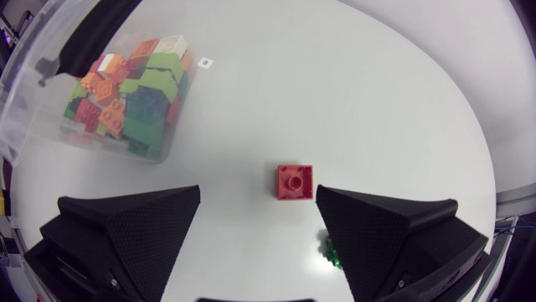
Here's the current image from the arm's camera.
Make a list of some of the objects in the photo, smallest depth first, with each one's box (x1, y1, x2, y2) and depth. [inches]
- green plastic toy piece: [326, 237, 342, 269], 6.2 in
- light green toy brick: [139, 69, 178, 103], 6.2 in
- red toy brick: [276, 165, 313, 200], 6.7 in
- red toy brick: [165, 96, 179, 125], 7.4 in
- orange toy brick: [180, 49, 193, 71], 7.8 in

